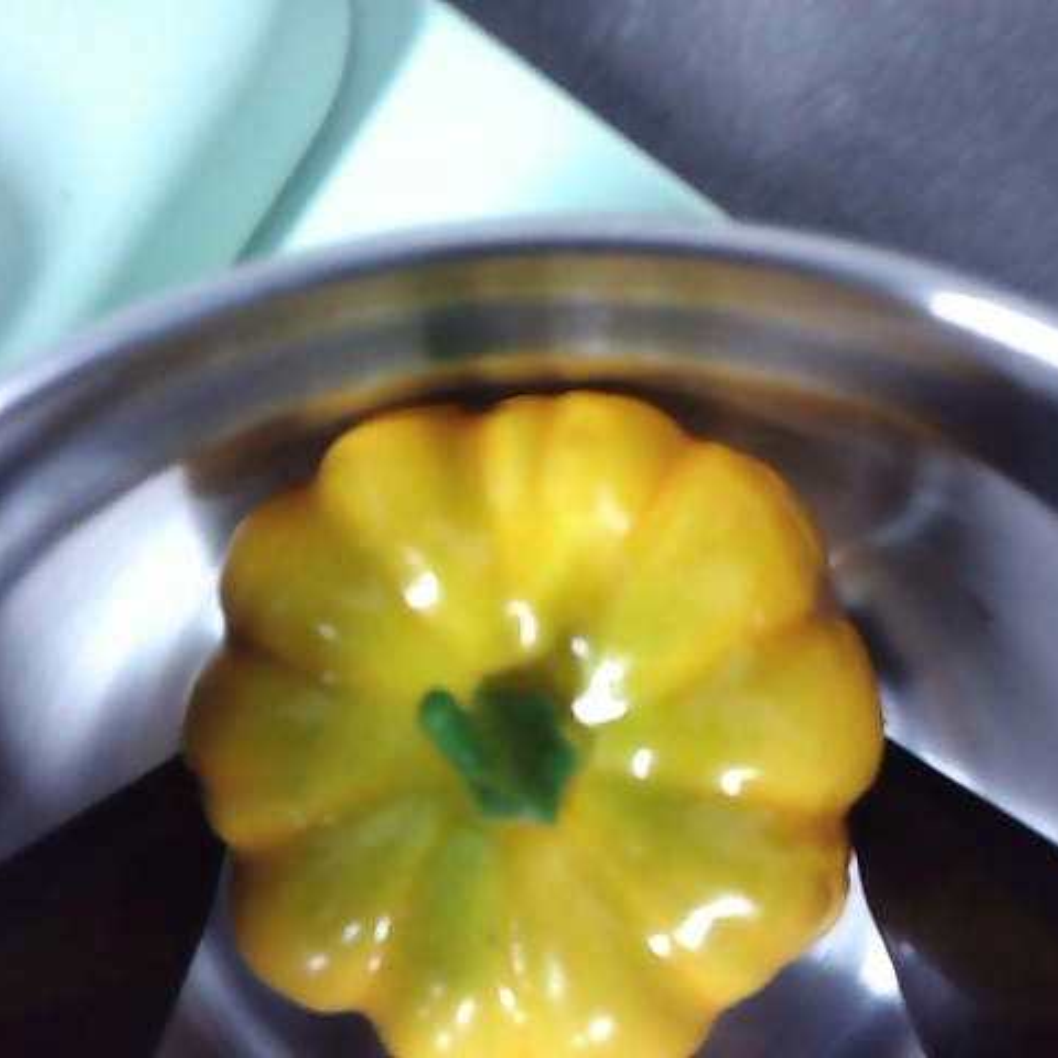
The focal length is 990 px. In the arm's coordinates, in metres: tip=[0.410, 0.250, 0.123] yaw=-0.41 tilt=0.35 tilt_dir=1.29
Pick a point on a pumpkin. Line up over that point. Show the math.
Pumpkin: pixel (530, 730)
Where the gripper would land: (543, 764)
Gap right in the image ≈ 0.000 m
Gap up in the image ≈ 0.012 m
Image right, in the arm's axes = (cos(yaw), sin(yaw)) = (cos(-0.41), sin(-0.41)) = (0.917, -0.399)
Image up, in the arm's axes = (-sin(yaw), cos(yaw)) = (0.399, 0.917)
Move = gap right × image right + gap up × image up = 0.000 × (0.917, -0.399) + 0.012 × (0.399, 0.917) = (0.005, 0.011) m
New position = tip + move = (0.410, 0.250) + (0.005, 0.011) = (0.415, 0.261) m
Distance to move = √(0.005² + 0.011²) = 0.012 m
Lined up already (within 0.02 m)? 0.012 < 0.02, so yes
